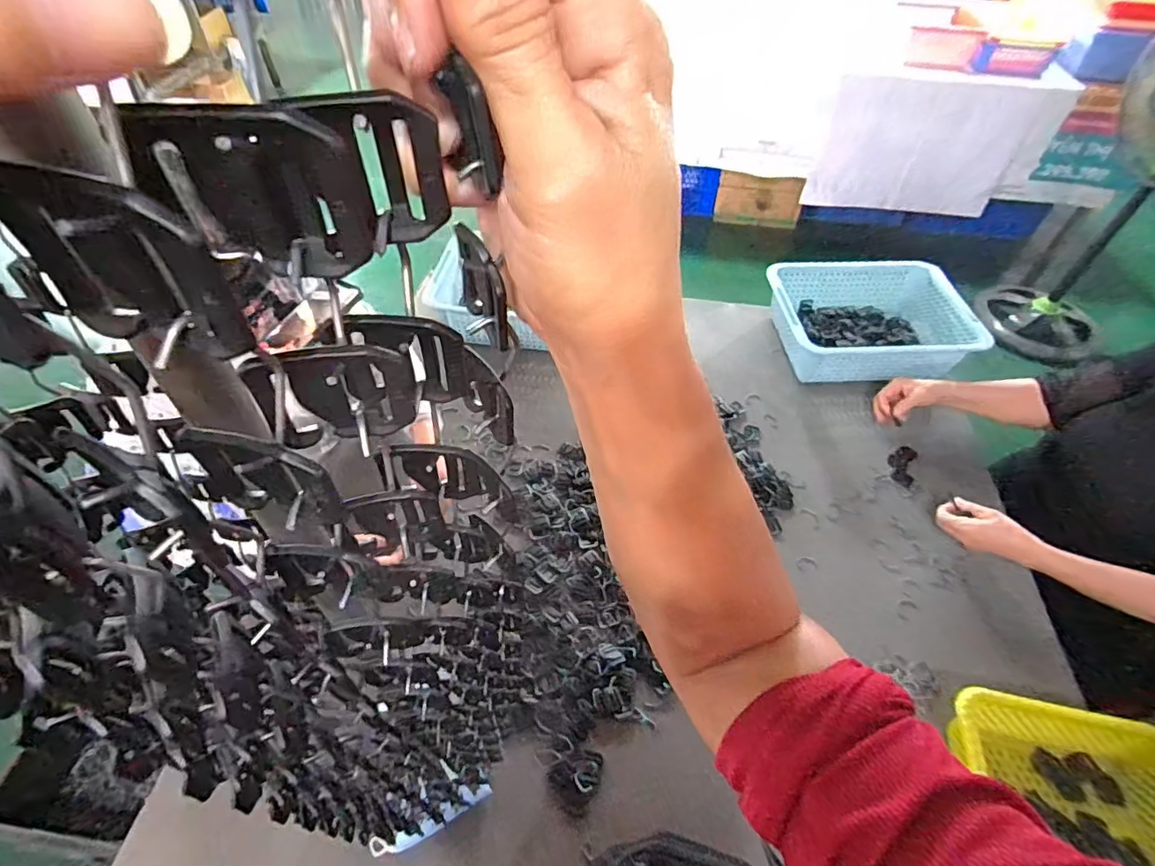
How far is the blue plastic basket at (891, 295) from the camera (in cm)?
116.2
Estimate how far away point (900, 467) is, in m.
1.000
